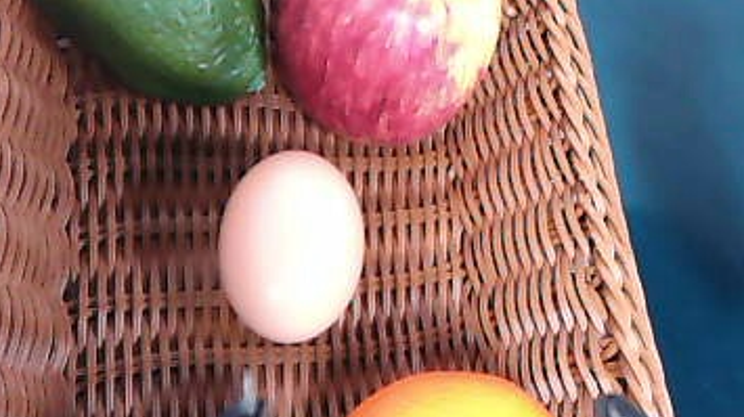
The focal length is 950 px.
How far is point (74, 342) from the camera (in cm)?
28.5
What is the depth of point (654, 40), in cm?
40.9
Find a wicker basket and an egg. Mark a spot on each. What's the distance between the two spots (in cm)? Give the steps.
Wicker basket: pixel (74, 340), depth ≈ 28.6 cm
Egg: pixel (290, 239), depth ≈ 27.4 cm
Difference in the image plane ≈ 7.3 cm
Depth difference = 28.6 - 27.4 = 1.2 cm
Straight-line distance = √(difference in the image plane² + depth difference²) = √(7.3² + 1.2²) = 7.4 cm
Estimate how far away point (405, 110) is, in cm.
29.7
